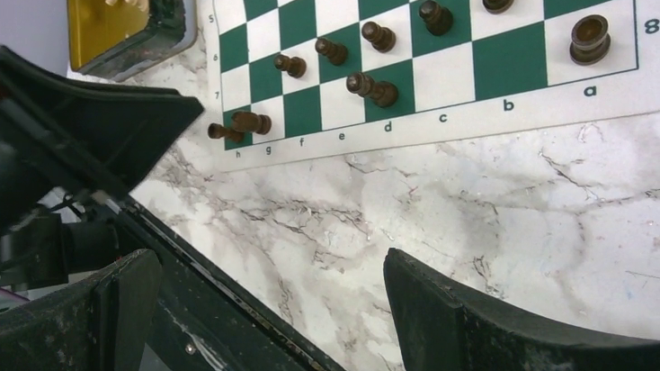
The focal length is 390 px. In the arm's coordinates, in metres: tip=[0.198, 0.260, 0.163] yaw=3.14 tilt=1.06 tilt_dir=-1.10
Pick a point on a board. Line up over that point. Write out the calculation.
Board: pixel (489, 79)
Going straight down, the gripper lands at: (415, 238)
Error right in the picture ≈ 0.049 m
Error up in the picture ≈ 0.095 m
Picture right, in the arm's axes = (cos(yaw), sin(yaw)) = (cos(3.14), sin(3.14)) = (-1.000, 0.002)
Picture up, in the arm's axes = (-sin(yaw), cos(yaw)) = (-0.002, -1.000)
Move = error right × picture right + error up × picture up = 0.049 × (-1.000, 0.002) + 0.095 × (-0.002, -1.000) = (-0.049, -0.095) m
Goal = tip + move = (0.198, 0.260) + (-0.049, -0.095) = (0.149, 0.165) m
Distance to move = √((-0.049)² + (-0.095)²) = 0.107 m
Lined up before moving (within 0.02 m)? 0.107 ≥ 0.02, so no
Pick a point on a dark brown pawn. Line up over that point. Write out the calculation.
Dark brown pawn: pixel (378, 34)
Going straight down, the gripper lands at: (415, 238)
Error right in the picture ≈ -0.013 m
Error up in the picture ≈ 0.134 m
Picture right, in the arm's axes = (cos(yaw), sin(yaw)) = (cos(3.14), sin(3.14)) = (-1.000, 0.002)
Picture up, in the arm's axes = (-sin(yaw), cos(yaw)) = (-0.002, -1.000)
Move = error right × picture right + error up × picture up = -0.013 × (-1.000, 0.002) + 0.134 × (-0.002, -1.000) = (0.013, -0.134) m
Goal = tip + move = (0.198, 0.260) + (0.013, -0.134) = (0.211, 0.126) m
Distance to move = √(0.013² + (-0.134)²) = 0.135 m
Lined up before moving (within 0.02 m)? 0.135 ≥ 0.02, so no
